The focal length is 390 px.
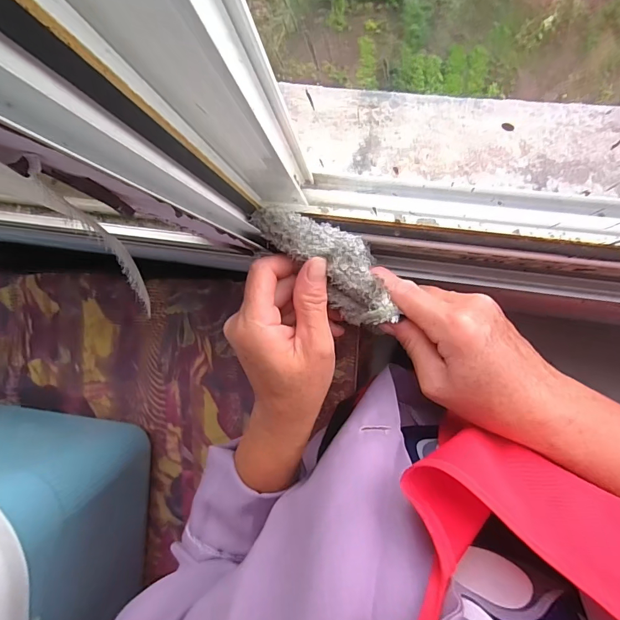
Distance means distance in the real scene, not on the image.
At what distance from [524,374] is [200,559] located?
0.927ft

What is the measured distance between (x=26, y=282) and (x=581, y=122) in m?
0.793

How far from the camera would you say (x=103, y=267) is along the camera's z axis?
63.1 cm

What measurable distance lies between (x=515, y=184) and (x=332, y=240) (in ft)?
0.564

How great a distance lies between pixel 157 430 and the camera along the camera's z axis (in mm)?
665

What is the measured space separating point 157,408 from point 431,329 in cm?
56.4

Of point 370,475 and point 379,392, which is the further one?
point 379,392

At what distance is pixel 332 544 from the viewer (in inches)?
7.94

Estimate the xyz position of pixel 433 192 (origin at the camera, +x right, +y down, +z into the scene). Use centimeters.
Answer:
(10.2, -9.7, 32.6)

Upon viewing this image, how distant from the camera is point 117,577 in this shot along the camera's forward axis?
536 mm

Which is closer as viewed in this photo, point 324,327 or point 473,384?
point 473,384

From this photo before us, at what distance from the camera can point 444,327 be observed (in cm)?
22.8

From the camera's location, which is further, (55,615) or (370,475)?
(55,615)

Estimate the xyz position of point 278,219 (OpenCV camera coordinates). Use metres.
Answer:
(-0.020, -0.057, 0.248)

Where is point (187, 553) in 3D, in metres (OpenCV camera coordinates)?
(-0.102, 0.203, 0.328)

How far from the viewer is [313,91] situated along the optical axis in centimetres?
34.6

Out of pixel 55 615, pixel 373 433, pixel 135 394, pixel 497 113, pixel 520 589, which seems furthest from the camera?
pixel 135 394

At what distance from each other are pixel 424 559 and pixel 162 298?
558 mm

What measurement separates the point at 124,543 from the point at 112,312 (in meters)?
0.346

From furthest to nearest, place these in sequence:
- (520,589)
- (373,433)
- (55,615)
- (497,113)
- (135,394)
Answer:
1. (135,394)
2. (55,615)
3. (497,113)
4. (373,433)
5. (520,589)

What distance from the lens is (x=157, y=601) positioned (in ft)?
0.925

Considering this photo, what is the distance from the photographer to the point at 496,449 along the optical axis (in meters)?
0.237

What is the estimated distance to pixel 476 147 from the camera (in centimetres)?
32.5
